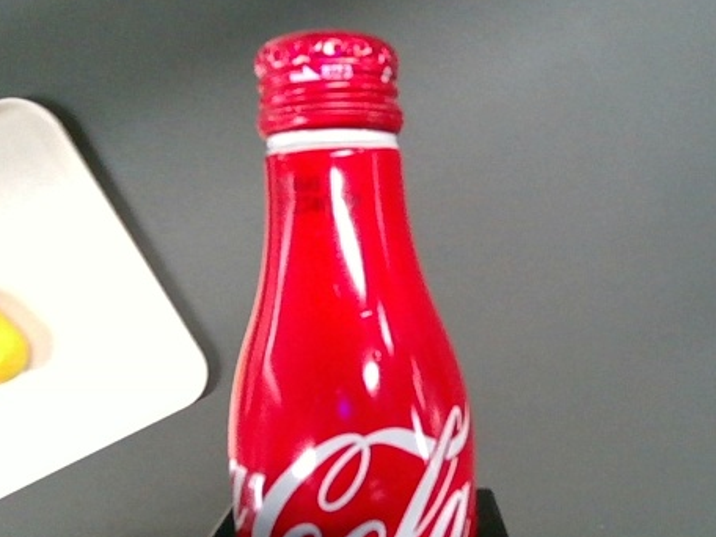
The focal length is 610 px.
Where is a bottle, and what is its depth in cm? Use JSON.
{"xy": [350, 449], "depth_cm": 10.8}
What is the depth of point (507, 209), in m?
0.485
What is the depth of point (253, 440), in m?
0.113
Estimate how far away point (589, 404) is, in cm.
53.2
